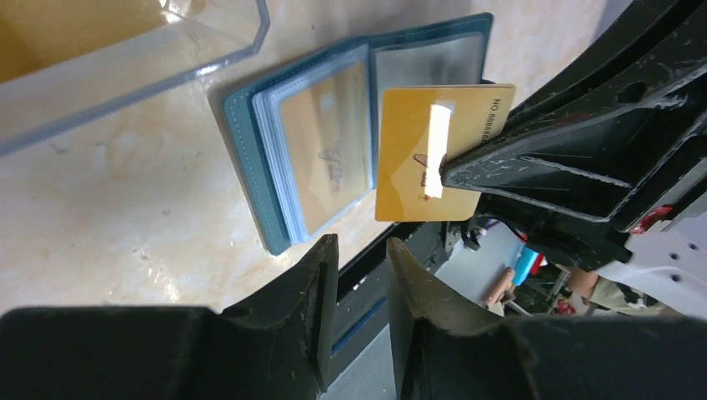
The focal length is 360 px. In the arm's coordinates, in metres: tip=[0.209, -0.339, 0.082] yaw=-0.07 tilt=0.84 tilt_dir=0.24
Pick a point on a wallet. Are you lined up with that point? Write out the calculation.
Wallet: pixel (252, 175)
Spot straight below the gripper: (278, 193)
Gap right in the picture ≈ -0.009 m
Gap up in the picture ≈ 0.013 m
Picture right, in the arm's axes = (cos(yaw), sin(yaw)) = (cos(-0.07), sin(-0.07)) = (0.998, -0.070)
Picture up, in the arm's axes = (-sin(yaw), cos(yaw)) = (0.070, 0.998)
Move = gap right * picture right + gap up * picture up = -0.009 * (0.998, -0.070) + 0.013 * (0.070, 0.998) = (-0.008, 0.014) m
Target = tip + move = (0.209, -0.339) + (-0.008, 0.014) = (0.201, -0.325) m
Distance to move = sqrt((-0.008)^2 + 0.014^2) = 0.016 m
Lined up (within 0.02 m)? 0.016 < 0.02, so yes
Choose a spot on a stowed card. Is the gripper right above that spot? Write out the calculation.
Stowed card: pixel (325, 142)
Spot straight below the gripper: (278, 193)
Gap right in the picture ≈ 0.030 m
Gap up in the picture ≈ 0.019 m
Picture right, in the arm's axes = (cos(yaw), sin(yaw)) = (cos(-0.07), sin(-0.07)) = (0.998, -0.070)
Picture up, in the arm's axes = (-sin(yaw), cos(yaw)) = (0.070, 0.998)
Move = gap right * picture right + gap up * picture up = 0.030 * (0.998, -0.070) + 0.019 * (0.070, 0.998) = (0.031, 0.017) m
Target = tip + move = (0.209, -0.339) + (0.031, 0.017) = (0.240, -0.322) m
Distance to move = sqrt(0.031^2 + 0.017^2) = 0.035 m
Lined up (within 0.02 m)? 0.035 >= 0.02, so no
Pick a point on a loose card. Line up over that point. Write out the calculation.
Loose card: pixel (404, 142)
Spot straight below the gripper: (278, 193)
Gap right in the picture ≈ 0.042 m
Gap up in the picture ≈ 0.029 m
Picture right, in the arm's axes = (cos(yaw), sin(yaw)) = (cos(-0.07), sin(-0.07)) = (0.998, -0.070)
Picture up, in the arm's axes = (-sin(yaw), cos(yaw)) = (0.070, 0.998)
Move = gap right * picture right + gap up * picture up = 0.042 * (0.998, -0.070) + 0.029 * (0.070, 0.998) = (0.044, 0.026) m
Target = tip + move = (0.209, -0.339) + (0.044, 0.026) = (0.253, -0.313) m
Distance to move = sqrt(0.044^2 + 0.026^2) = 0.051 m
Lined up already (within 0.02 m)? 0.051 >= 0.02, so no
